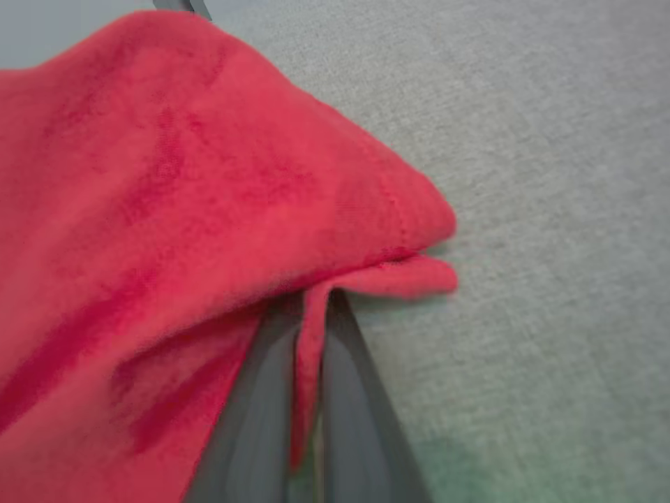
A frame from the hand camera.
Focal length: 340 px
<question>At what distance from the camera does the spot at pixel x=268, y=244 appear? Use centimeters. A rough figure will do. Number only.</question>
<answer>8</answer>
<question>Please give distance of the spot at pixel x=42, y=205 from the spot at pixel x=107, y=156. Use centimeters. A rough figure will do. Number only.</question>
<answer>2</answer>
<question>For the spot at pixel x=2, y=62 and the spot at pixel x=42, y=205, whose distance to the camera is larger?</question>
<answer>spot at pixel x=2, y=62</answer>
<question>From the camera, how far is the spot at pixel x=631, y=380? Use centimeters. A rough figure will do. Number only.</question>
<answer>7</answer>
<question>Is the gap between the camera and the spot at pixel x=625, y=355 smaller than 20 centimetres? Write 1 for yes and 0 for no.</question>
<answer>1</answer>
